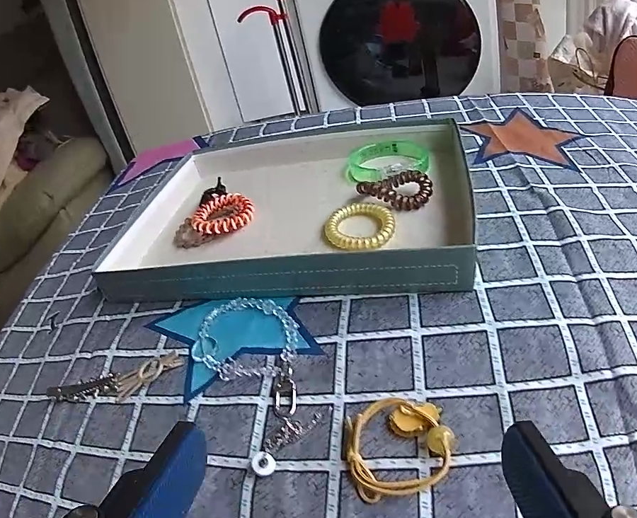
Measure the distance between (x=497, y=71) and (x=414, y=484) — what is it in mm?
1391

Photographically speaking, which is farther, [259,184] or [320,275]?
[259,184]

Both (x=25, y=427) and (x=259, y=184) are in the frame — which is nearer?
(x=25, y=427)

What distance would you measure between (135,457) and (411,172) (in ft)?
0.950

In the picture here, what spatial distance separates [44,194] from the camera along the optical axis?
0.924 meters

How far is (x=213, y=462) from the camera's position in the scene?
0.204 m

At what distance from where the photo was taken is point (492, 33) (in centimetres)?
115.4

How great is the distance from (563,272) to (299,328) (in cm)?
17.6

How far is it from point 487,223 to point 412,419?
177mm

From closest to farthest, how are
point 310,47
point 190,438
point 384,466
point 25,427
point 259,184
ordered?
point 190,438 < point 384,466 < point 25,427 < point 259,184 < point 310,47

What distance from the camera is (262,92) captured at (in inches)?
54.53

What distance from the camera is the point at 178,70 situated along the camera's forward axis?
40.82 inches

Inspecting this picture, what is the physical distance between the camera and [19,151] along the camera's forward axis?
1.046 meters

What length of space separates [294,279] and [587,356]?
7.22 inches

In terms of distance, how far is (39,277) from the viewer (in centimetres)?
42.1

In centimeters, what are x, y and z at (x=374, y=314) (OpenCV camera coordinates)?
(3.4, 3.3, 26.0)

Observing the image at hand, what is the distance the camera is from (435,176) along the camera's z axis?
1.231 feet

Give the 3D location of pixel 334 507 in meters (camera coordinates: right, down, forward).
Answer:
(0.006, 0.112, 0.174)

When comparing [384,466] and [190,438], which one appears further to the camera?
[384,466]

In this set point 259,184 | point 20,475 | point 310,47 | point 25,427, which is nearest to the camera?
point 20,475

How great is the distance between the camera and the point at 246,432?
0.215 meters

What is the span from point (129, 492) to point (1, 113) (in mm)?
1395

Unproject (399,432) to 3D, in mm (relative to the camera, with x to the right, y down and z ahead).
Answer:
(38, 83, 194)
